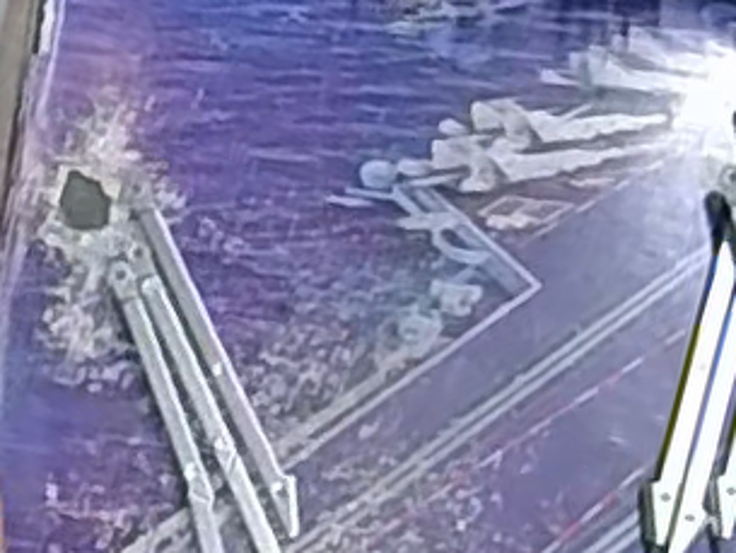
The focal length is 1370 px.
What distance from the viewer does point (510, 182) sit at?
1.063 ft

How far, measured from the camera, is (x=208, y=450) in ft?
0.98

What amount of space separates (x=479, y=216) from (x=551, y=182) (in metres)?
0.02

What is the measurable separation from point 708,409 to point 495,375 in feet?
0.15

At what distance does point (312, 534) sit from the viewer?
0.30 meters

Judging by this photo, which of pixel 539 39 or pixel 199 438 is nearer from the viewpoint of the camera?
pixel 199 438

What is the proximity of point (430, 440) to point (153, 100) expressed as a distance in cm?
10.6

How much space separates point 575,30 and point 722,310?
79mm

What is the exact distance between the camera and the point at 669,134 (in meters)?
0.33

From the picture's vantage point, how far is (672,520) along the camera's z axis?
290 mm

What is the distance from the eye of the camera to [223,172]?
1.066ft

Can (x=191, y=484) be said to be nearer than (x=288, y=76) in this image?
Yes

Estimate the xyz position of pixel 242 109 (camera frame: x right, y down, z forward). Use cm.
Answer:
(-3.0, -4.0, 33.0)

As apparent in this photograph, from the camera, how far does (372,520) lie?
0.976ft

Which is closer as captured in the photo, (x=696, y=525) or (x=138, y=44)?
(x=696, y=525)

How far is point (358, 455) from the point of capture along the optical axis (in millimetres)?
302

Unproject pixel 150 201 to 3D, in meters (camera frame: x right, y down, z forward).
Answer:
(-0.051, -0.017, 0.321)

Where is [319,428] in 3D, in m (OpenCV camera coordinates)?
(-0.011, 0.034, 0.304)

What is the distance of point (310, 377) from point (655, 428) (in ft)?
0.25

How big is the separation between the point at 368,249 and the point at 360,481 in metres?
0.05

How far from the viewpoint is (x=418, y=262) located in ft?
1.04
